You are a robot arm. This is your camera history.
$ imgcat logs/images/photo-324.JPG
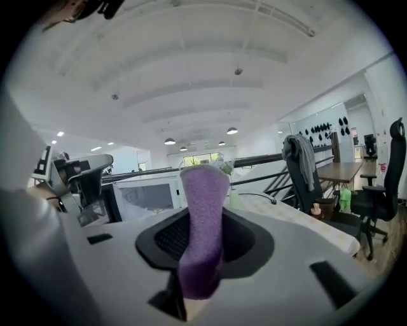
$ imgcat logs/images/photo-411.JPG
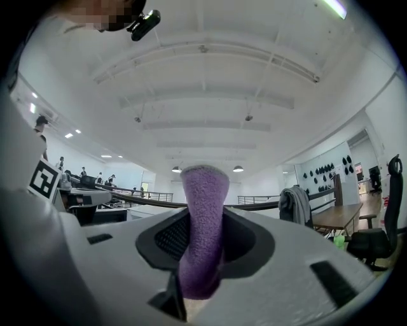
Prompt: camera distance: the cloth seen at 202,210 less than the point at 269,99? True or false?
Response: True

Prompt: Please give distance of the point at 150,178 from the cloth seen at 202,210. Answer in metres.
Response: Approx. 6.58 meters

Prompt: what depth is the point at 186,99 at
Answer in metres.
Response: Approx. 2.54 meters

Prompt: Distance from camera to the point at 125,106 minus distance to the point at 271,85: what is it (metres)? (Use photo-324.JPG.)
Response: Approx. 0.41 meters

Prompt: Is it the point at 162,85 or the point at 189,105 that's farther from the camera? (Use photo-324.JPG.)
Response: The point at 189,105

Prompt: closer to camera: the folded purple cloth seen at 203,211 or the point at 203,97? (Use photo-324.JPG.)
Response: The folded purple cloth seen at 203,211

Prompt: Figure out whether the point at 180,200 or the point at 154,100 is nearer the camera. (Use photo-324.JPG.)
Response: The point at 180,200

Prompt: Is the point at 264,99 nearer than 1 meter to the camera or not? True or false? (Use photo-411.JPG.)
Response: False

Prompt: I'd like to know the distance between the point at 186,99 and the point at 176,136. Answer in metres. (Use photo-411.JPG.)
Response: Approx. 2.05 meters

